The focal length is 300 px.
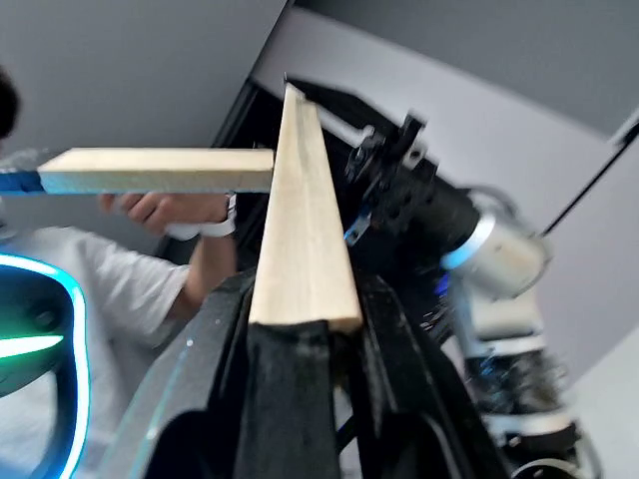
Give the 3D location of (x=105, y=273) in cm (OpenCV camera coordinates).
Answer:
(-36.9, 3.1, 54.0)

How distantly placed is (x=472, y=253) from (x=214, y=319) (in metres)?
0.204

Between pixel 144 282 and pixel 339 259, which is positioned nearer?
pixel 339 259

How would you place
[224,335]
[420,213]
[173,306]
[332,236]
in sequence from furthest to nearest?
[173,306], [420,213], [332,236], [224,335]

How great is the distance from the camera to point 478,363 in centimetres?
25.2

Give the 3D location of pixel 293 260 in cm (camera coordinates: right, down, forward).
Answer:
(-0.5, 0.1, 7.6)

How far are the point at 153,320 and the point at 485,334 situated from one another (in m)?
0.524

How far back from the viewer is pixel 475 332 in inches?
9.59

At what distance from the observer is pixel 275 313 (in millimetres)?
65

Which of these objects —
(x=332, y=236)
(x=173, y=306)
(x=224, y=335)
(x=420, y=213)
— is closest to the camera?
(x=224, y=335)

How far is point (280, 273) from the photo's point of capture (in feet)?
0.239

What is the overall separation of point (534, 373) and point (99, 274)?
0.630 meters

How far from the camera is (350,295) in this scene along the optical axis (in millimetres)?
68

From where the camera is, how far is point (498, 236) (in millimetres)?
216

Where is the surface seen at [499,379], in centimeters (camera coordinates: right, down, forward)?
(15.1, 9.9, 24.5)

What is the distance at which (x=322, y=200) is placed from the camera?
99mm

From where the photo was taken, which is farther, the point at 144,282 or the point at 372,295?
the point at 144,282

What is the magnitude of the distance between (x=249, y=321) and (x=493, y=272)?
215mm

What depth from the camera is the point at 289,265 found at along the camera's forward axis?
0.075 meters

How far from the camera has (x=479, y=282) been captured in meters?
0.229

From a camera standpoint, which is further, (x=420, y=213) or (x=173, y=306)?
(x=173, y=306)

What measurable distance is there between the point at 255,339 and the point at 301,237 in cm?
3.2

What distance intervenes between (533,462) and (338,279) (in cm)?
26.2
